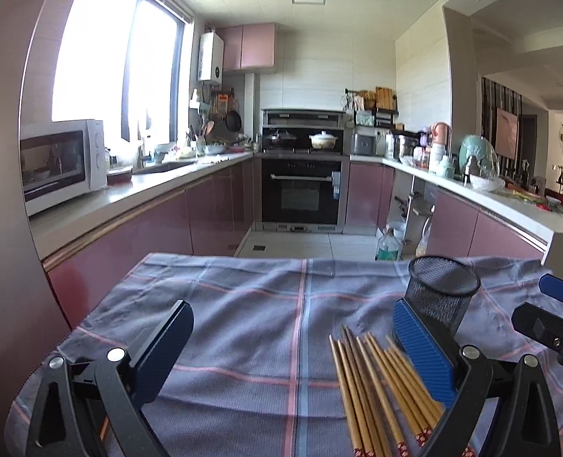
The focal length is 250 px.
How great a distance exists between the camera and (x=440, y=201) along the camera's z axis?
113.8 cm

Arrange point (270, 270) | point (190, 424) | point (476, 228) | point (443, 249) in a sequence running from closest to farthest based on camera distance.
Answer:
point (190, 424) → point (270, 270) → point (476, 228) → point (443, 249)

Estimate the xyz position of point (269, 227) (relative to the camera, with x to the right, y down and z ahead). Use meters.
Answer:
(-0.117, -0.015, 2.488)

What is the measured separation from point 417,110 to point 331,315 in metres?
2.35

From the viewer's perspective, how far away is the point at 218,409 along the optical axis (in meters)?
0.17

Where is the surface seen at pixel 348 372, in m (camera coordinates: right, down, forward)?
(0.066, 0.146, 0.214)

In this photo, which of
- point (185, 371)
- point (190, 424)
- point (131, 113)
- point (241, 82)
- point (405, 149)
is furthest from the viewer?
point (241, 82)

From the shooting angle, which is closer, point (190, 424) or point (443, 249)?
point (190, 424)

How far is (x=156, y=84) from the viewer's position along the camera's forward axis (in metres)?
1.61

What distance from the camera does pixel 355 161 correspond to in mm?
2163

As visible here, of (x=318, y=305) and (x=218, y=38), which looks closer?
(x=318, y=305)

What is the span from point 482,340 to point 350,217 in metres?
2.20

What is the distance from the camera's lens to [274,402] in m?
0.18

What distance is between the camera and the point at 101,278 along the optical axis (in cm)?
48.3

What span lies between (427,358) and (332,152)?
2402mm

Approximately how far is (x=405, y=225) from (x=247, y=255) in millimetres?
1260

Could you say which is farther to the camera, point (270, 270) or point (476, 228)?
point (476, 228)

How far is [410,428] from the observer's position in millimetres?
143

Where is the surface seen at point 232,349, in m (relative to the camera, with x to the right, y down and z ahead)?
(-0.055, 0.132, 0.246)

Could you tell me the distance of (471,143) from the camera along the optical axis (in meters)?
1.22

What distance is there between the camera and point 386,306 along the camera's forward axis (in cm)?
31.1

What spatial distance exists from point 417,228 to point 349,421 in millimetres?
1706

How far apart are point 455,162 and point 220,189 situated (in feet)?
5.19
